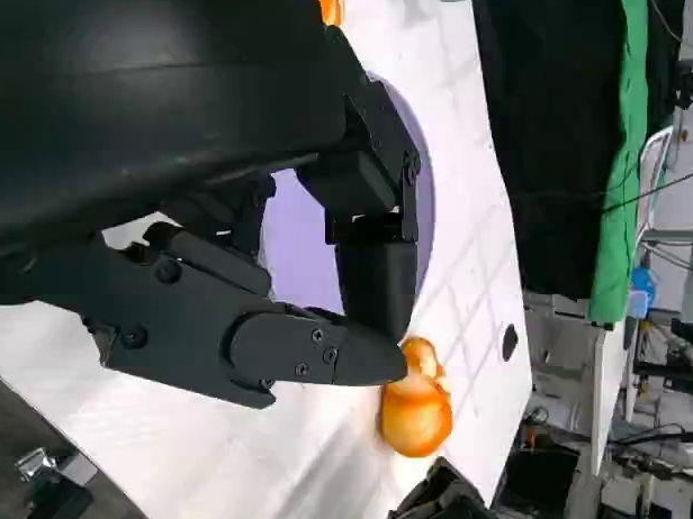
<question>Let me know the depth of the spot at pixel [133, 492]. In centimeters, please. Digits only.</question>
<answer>22.2</answer>
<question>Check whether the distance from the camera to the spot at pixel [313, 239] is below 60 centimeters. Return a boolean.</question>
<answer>true</answer>
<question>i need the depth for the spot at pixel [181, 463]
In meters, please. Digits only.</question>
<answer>0.241</answer>
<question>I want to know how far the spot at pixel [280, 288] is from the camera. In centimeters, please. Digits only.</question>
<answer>27.6</answer>
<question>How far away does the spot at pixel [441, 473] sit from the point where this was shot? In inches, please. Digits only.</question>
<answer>12.3</answer>
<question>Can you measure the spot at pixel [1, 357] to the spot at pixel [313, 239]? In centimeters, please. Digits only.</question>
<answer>17.7</answer>
